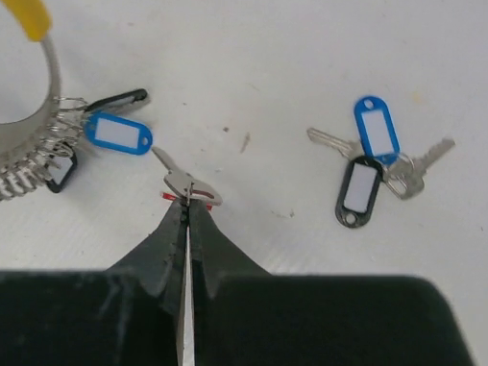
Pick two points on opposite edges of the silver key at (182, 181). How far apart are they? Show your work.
Physical size ≈ 1.7 cm
Edges: (174, 193), (188, 173)
Apparent size = √((188 - 174)² + (193 - 173)²) = 24 px
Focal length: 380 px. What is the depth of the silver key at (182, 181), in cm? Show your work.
Depth = focal length · physical size / apparent size = 380 · 1.7 / 24 = 26.9 cm
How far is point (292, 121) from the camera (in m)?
0.258
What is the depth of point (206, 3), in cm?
28.2
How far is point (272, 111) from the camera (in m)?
0.260
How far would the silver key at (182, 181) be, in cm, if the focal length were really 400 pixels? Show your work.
Depth = focal length · physical size / apparent size = 400 · 1.7 / 24 = 28.3 cm
